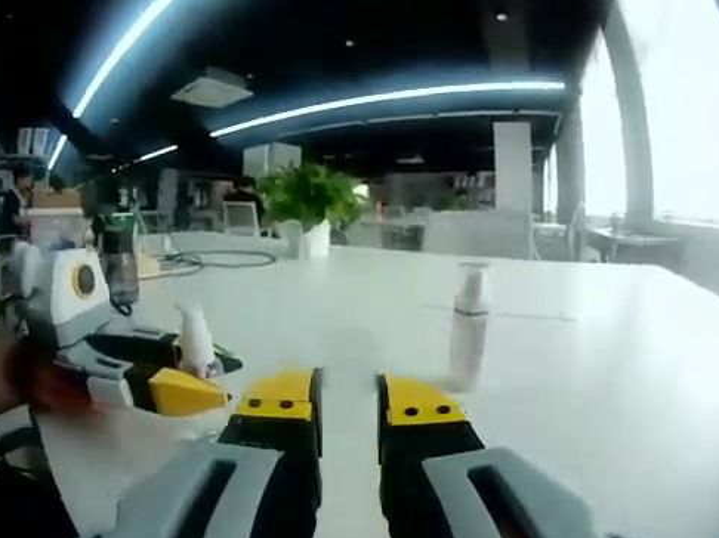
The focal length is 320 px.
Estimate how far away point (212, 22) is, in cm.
236.8
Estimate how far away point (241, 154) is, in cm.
530.3
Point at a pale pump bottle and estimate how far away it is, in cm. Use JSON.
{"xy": [469, 317], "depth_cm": 26.2}
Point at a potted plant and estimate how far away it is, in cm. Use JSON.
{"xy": [308, 198], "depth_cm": 94.6}
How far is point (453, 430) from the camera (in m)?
0.066
